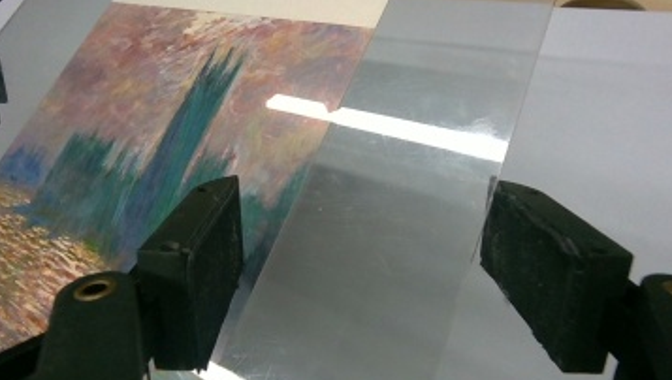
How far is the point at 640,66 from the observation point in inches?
7.52

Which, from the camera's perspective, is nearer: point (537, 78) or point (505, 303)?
point (505, 303)

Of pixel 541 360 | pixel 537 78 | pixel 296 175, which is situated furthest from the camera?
pixel 537 78

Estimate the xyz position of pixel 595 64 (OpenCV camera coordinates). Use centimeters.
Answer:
(12.6, -6.1, 19.8)

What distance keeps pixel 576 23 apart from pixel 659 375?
211 mm

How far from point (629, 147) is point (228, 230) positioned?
0.175m

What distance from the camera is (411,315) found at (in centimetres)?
16.6

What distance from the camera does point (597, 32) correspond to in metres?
0.206

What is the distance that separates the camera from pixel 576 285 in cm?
6.7

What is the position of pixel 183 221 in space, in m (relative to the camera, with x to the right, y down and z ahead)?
(-0.028, 0.006, 0.076)

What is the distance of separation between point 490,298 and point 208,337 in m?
0.123

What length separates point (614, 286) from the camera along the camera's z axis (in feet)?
0.218

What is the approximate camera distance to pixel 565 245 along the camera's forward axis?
0.230 feet

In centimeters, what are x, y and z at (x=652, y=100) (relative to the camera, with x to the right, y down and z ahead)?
(14.1, -4.0, 18.2)

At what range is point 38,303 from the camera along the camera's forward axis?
0.122 m

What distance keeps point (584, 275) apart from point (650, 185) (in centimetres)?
13.3

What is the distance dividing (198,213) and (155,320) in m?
0.021

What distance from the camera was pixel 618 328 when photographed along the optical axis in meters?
0.067

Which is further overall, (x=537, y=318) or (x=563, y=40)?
(x=563, y=40)

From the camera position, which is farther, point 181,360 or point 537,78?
point 537,78

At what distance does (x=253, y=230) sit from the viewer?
0.106m

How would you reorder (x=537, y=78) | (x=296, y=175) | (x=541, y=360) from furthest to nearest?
1. (x=537, y=78)
2. (x=541, y=360)
3. (x=296, y=175)

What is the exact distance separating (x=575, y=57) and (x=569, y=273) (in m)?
0.176
